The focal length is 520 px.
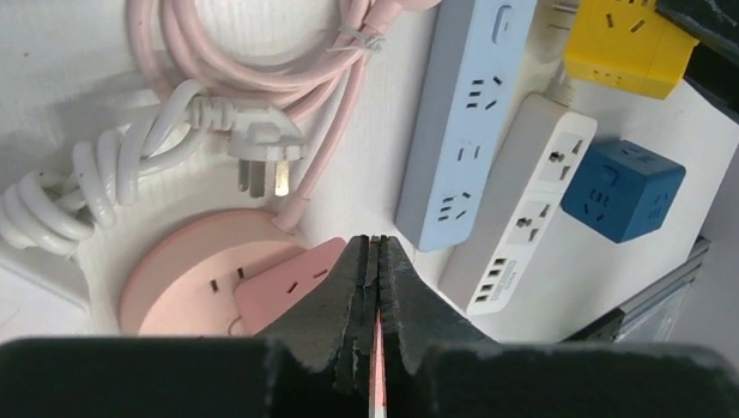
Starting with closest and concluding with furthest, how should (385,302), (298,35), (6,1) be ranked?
(385,302) < (6,1) < (298,35)

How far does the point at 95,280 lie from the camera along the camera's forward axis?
23.3 cm

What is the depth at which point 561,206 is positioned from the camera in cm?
42.5

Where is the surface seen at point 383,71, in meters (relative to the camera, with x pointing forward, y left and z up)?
(0.260, -0.007, 0.070)

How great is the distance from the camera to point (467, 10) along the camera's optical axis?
0.240m

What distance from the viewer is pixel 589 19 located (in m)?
0.263

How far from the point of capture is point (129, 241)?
232mm

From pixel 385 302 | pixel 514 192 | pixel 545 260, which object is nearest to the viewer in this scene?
pixel 385 302

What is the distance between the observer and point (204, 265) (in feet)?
0.738

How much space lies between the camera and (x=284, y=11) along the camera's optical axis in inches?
8.51

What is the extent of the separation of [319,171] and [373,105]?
46mm

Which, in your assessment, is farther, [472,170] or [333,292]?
[472,170]

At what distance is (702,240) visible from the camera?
72.1cm

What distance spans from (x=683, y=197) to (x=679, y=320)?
0.330 m

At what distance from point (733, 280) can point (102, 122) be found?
2.661ft

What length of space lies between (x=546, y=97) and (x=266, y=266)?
0.687 ft

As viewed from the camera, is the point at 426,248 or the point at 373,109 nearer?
the point at 373,109

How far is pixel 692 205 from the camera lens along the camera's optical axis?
1.978ft

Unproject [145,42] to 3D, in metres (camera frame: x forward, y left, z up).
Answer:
(0.188, 0.081, 0.061)

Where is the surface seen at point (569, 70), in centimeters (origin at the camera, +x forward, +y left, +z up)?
(28.4, -11.2, 7.8)

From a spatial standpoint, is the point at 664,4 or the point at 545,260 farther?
the point at 545,260

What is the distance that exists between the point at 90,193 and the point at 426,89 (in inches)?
6.62

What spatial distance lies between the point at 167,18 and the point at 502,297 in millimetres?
296
